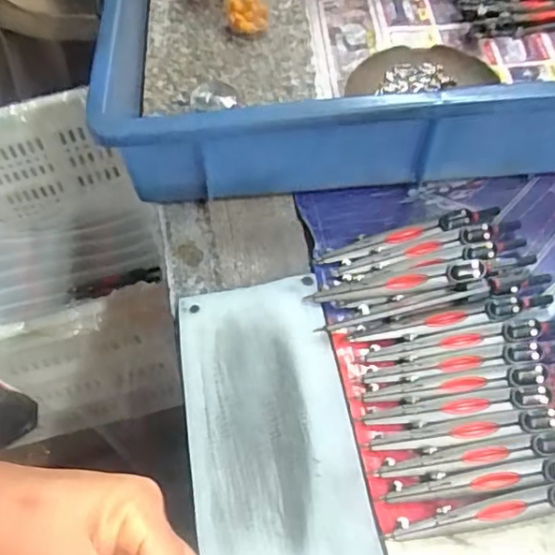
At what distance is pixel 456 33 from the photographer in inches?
21.99

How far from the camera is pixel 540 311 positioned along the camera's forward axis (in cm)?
37.0

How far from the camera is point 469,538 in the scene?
0.285 metres

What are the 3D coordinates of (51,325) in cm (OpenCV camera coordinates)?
(-22.4, 5.0, 55.4)

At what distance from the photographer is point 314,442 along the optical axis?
315 mm

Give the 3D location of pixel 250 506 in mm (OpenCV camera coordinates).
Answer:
(-15, 124, 290)

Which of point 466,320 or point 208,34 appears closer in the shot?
point 466,320

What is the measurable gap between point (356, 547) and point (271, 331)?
0.139m

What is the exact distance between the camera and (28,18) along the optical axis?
1108 millimetres

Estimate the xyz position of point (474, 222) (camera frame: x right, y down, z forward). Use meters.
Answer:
(0.133, -0.033, 0.412)

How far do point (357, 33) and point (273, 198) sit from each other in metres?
0.202

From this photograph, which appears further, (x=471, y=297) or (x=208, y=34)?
(x=208, y=34)

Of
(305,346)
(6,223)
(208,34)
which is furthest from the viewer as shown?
(6,223)

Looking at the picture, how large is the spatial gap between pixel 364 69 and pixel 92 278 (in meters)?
0.472

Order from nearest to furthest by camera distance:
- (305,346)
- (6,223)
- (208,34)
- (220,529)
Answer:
(220,529) → (305,346) → (208,34) → (6,223)

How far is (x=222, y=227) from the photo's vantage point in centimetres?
42.9

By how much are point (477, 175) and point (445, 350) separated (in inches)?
6.12

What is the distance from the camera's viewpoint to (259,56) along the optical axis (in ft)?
1.636

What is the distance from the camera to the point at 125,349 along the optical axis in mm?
655

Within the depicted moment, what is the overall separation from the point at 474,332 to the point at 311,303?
102mm

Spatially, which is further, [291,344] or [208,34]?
[208,34]

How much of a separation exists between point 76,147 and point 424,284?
1.970 feet

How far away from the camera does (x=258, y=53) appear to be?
50.1cm
